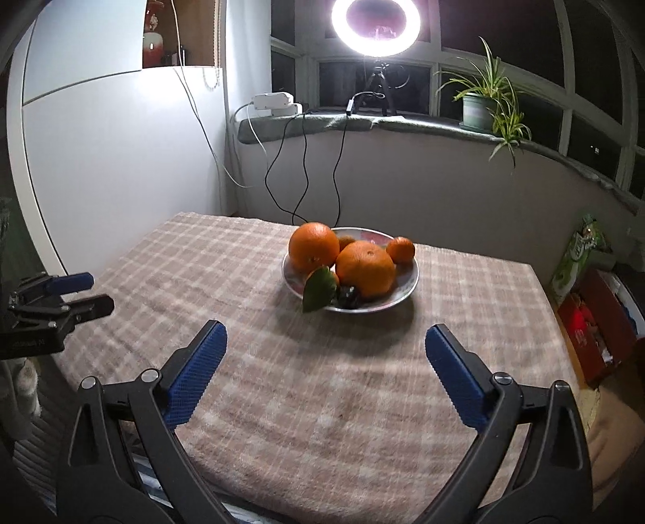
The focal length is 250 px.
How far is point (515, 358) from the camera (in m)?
0.210
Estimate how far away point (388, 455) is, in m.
0.150
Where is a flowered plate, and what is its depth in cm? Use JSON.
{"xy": [406, 273], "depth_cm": 31.3}
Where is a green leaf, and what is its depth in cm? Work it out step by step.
Location: (319, 292)
Edges: (318, 309), (321, 266)
Span in pixels = sqrt((321 - 318)^2 + (309 - 266)^2) = 43 px
True span: about 4.5 cm
Distance = focal length * true span / span in pixels = 250 * 4.5 / 43 = 26.2 cm
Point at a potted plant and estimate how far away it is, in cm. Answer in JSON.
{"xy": [482, 93], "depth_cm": 47.0}
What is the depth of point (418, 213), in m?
0.669
